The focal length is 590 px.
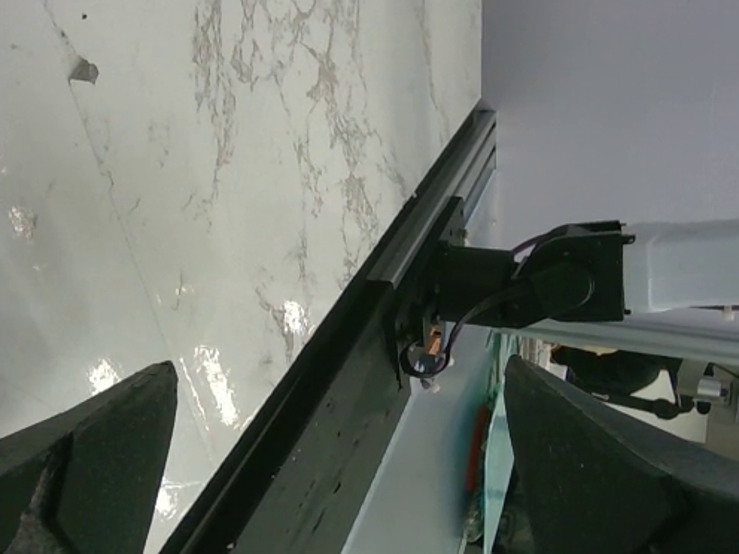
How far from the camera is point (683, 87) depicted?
0.625 m

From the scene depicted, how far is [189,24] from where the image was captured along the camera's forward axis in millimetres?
189

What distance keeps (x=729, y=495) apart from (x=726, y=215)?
0.719 meters

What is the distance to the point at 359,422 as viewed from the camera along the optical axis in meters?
0.371

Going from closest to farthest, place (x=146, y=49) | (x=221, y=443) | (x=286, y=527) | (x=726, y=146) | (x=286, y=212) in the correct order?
(x=146, y=49)
(x=221, y=443)
(x=286, y=212)
(x=286, y=527)
(x=726, y=146)

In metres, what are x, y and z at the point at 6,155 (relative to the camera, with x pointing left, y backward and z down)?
(0.085, -0.134, -0.028)

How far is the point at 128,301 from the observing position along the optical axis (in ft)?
0.576

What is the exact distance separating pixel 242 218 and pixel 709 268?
1.038 ft

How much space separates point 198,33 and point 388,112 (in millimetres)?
190

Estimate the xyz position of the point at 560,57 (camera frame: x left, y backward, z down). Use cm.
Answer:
(-20.7, -64.9, -23.8)

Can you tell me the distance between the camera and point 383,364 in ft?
1.316

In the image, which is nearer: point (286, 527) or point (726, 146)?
point (286, 527)

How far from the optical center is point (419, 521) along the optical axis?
1.834ft

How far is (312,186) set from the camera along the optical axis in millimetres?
284

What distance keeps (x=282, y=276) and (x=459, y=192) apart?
1.116 ft

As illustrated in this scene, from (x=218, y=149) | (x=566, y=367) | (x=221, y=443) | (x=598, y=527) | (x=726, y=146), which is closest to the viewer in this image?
(x=598, y=527)

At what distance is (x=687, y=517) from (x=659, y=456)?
0.016 m

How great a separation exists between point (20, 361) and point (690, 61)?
668mm

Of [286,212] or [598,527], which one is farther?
[286,212]

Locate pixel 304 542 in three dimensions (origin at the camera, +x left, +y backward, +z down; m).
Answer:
(0.035, -0.307, 0.144)

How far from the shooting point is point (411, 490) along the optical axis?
521 millimetres

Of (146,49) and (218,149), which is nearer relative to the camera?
(146,49)

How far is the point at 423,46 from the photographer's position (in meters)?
0.426
